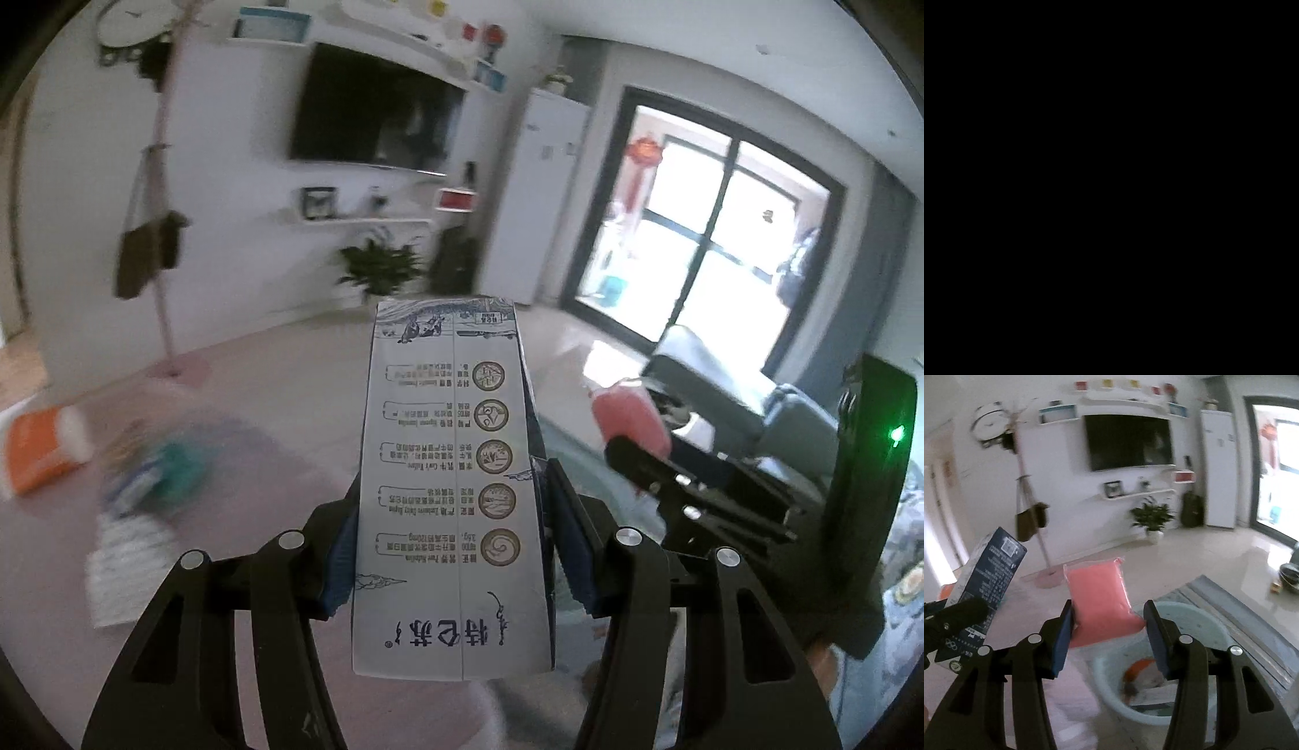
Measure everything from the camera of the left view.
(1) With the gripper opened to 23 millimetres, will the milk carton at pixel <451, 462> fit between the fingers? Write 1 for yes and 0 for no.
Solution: 0
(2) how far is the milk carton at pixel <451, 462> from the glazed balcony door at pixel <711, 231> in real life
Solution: 292.1 centimetres
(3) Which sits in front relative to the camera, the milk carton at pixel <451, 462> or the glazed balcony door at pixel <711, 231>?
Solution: the milk carton
